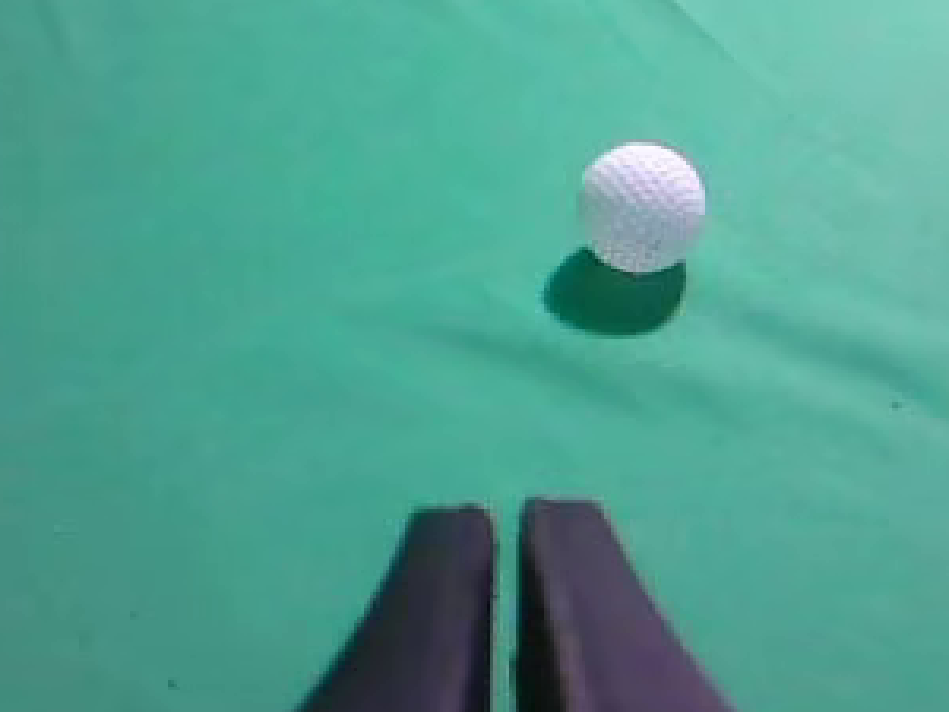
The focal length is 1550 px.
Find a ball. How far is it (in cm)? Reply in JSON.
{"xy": [643, 188], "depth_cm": 46.1}
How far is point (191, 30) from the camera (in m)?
0.608
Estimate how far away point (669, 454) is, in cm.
43.0
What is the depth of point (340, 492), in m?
0.425
